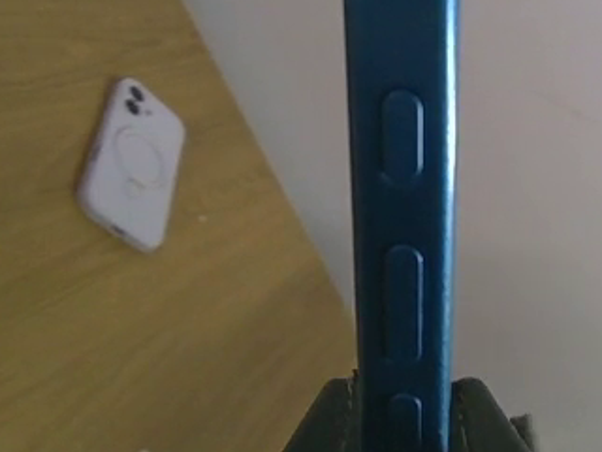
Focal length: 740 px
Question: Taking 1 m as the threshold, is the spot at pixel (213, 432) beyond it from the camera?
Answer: no

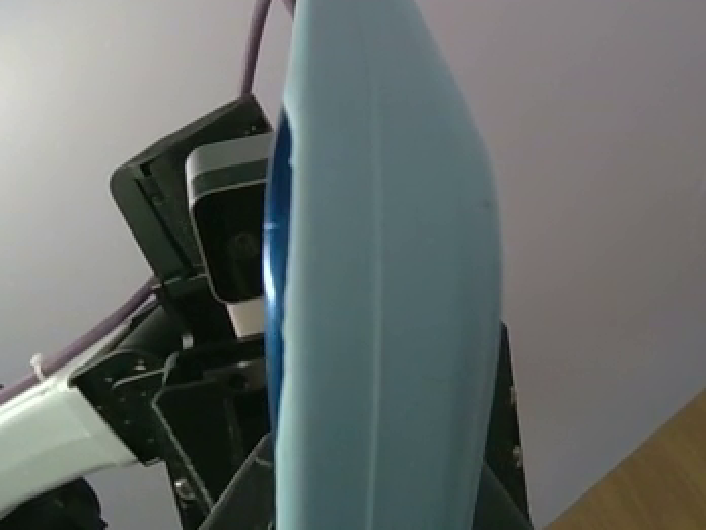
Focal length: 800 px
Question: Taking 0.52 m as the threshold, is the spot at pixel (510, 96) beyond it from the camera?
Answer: yes

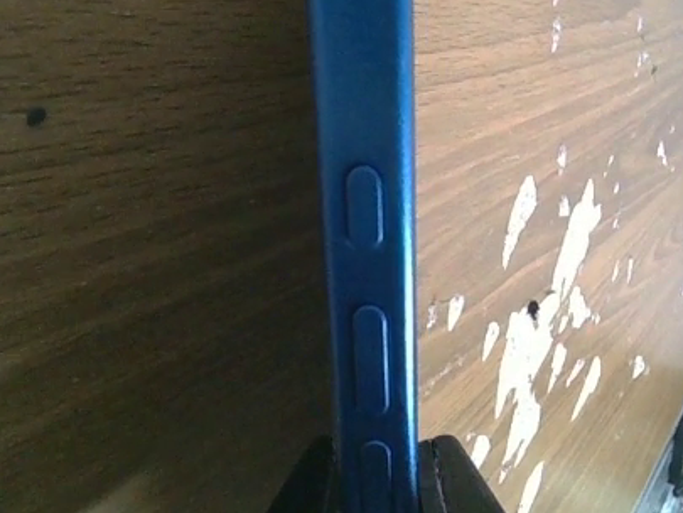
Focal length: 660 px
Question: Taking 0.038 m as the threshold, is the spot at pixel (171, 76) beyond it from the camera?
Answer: yes

